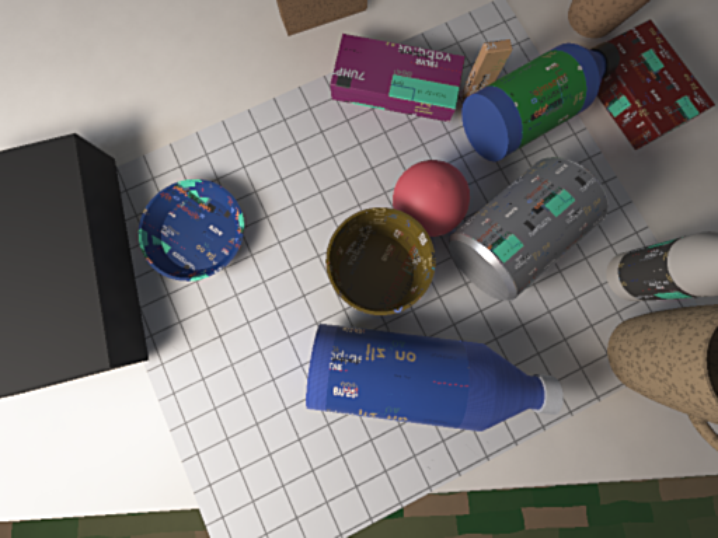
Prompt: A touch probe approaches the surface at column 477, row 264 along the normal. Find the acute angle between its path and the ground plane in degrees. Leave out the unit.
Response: 0

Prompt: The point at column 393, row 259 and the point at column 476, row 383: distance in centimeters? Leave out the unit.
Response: 13.1

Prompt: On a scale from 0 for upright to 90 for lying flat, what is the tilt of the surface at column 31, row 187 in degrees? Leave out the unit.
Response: 90

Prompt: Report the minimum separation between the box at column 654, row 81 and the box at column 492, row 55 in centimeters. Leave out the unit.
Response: 10.3

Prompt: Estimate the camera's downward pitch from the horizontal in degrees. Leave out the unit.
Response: 82

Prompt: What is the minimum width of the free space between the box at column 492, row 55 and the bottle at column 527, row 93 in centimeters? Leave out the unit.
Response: 0.5

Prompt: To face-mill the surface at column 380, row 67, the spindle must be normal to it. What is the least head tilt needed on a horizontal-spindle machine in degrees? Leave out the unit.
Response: 90

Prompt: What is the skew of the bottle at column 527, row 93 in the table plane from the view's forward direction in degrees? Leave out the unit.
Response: 60

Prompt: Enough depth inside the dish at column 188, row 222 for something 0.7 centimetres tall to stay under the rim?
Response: yes

